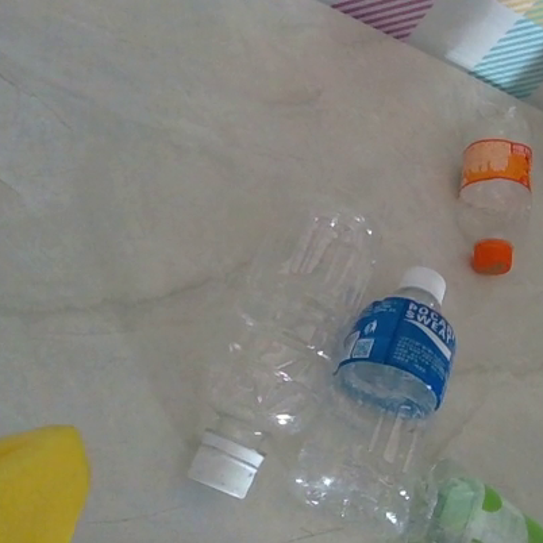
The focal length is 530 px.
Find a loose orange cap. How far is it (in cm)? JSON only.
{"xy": [492, 255], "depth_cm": 42.1}
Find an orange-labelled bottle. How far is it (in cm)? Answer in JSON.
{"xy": [497, 172], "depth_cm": 43.8}
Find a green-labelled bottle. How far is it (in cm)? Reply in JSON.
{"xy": [504, 540], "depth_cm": 27.0}
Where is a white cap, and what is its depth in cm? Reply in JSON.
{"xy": [227, 465], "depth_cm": 24.5}
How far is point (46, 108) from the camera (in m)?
0.310
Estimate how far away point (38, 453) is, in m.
0.080
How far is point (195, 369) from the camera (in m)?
0.288
